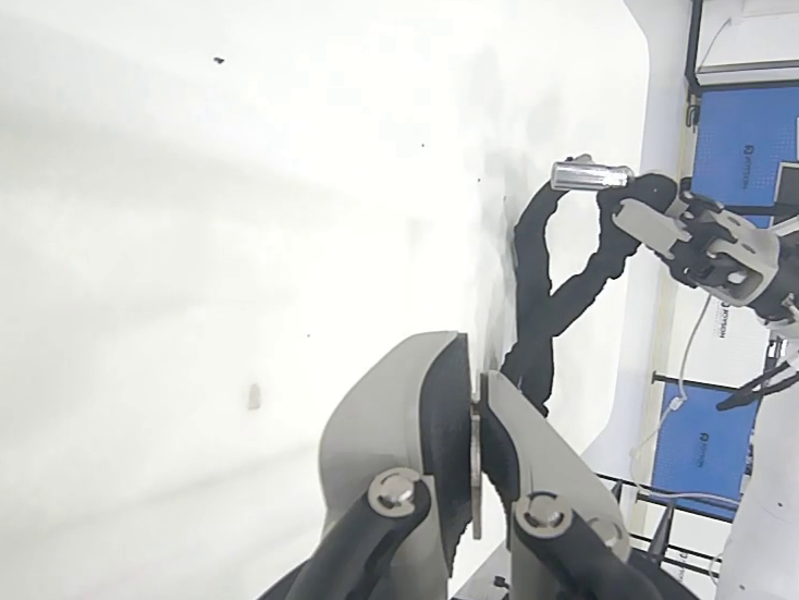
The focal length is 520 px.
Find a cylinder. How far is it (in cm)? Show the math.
Position in the image: (589, 173)
Opposite edges: (551, 176), (632, 176)
Span in the image = 632 - 551 = 81 px
Real span: about 5.8 cm
Distance from the camera = focal length * real span / span in the image = 520 * 5.8 / 81 = 37.2 cm
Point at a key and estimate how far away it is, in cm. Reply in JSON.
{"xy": [475, 473], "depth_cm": 12.2}
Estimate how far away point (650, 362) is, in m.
3.74
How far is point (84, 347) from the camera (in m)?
0.16
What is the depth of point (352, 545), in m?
0.08
